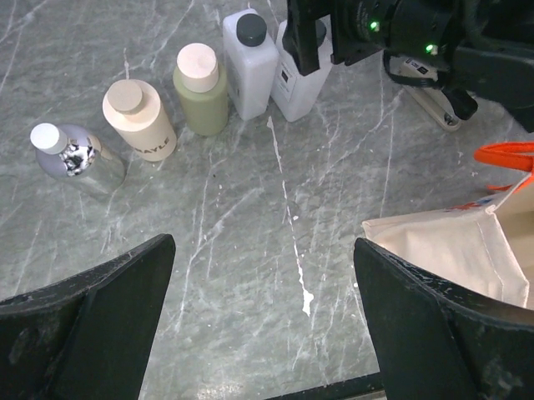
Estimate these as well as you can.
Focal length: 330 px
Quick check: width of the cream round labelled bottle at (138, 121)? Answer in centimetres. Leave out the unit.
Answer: 6.9
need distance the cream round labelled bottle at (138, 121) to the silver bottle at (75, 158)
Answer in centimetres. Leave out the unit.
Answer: 8.6
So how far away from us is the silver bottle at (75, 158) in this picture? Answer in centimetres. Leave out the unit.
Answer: 38.4
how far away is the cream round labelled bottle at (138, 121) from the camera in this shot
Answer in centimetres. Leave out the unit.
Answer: 39.1
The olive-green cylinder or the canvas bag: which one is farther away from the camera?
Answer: olive-green cylinder
